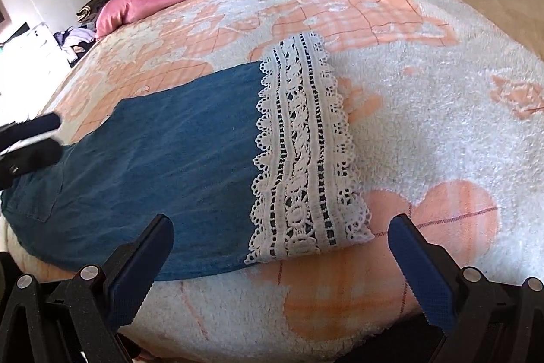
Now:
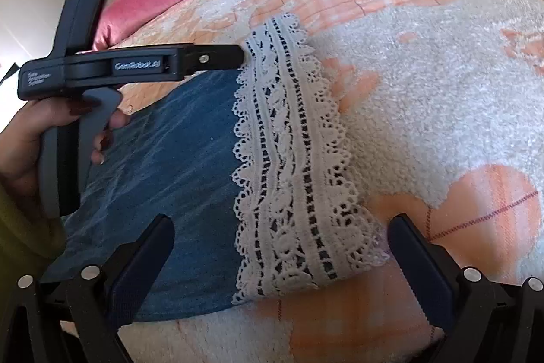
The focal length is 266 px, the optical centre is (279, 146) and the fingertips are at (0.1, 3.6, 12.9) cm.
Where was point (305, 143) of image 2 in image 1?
[320, 142]
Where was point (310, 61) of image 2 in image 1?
[329, 78]
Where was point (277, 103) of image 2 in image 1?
[297, 108]
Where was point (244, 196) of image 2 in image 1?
[262, 178]
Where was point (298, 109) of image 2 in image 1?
[315, 115]
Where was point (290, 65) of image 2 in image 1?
[312, 78]
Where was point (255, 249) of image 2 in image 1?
[270, 220]
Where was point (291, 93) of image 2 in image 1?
[311, 102]
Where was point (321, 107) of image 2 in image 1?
[334, 116]
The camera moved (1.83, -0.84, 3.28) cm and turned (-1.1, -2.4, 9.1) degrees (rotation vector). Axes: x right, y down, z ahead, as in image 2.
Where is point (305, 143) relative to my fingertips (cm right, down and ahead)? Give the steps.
Match in image 1: (320, 142)
Lens distortion: small
With the camera's turn undone = (320, 142) rotated by (1.1, 2.4, -9.1) degrees = (330, 129)
Disparity in x = 330 - 305 = 25 px
Pixels from centre = 330 - 279 = 51 px
Depth = (focal length × move right - pixels from centre × move ahead) / disparity = (266 × 1.83 - 51 × 3.28) / 25 = (486.78 - 167.28) / 25 = 319.5 / 25 = 12.8 cm
Right of the camera = (x - centre x) × depth / focal length = (305 - 279) × 12.8 / 266 = 1.3 cm
Down from the camera = (y - centre y) × depth / focal length = (143 - 146) × 12.8 / 266 = -0.1 cm
Offset = (right, down, depth) - fingertips = (1.3, -0.1, 12.8) - (0.1, 3.6, 12.9) = (1.2, -3.7, -0.1) cm
Is that point where the fingertips would close? no
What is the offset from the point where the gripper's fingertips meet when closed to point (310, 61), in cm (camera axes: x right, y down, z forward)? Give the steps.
Match in image 1: (329, 78)
Lens distortion: small
With the camera's turn undone = (329, 78) rotated by (1.1, 2.4, -9.1) degrees = (329, 64)
Disparity in x = 329 - 310 = 19 px
Pixels from centre = 329 - 279 = 50 px
Depth = (focal length × move right - pixels from centre × move ahead) / disparity = (266 × 1.83 - 50 × 3.28) / 19 = (486.78 - 164) / 19 = 322.78 / 19 = 17.0 cm
Right of the camera ≈ 2.1 cm
Down from the camera ≈ -5.6 cm
Offset = (right, down, depth) - fingertips = (2.1, -5.6, 17.0) - (0.1, 3.6, 12.9) = (2.0, -9.2, 4.1) cm
Is that point where the fingertips would close? no
